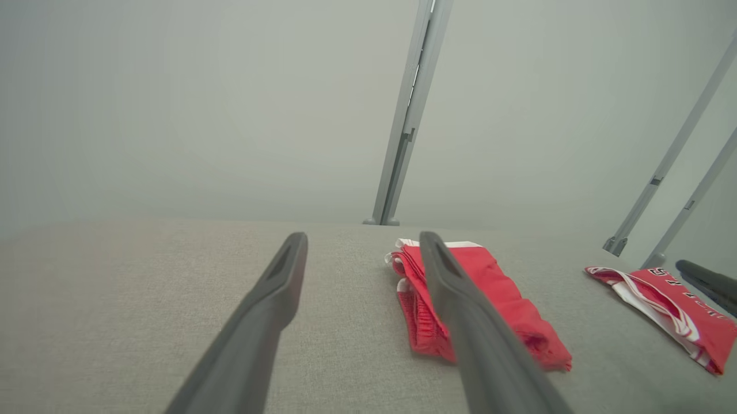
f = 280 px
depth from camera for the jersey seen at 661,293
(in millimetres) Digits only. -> 398
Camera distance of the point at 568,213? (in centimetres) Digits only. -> 100.2
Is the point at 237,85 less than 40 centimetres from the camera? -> no
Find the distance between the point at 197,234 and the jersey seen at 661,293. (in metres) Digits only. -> 0.668
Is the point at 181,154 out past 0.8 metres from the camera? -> no
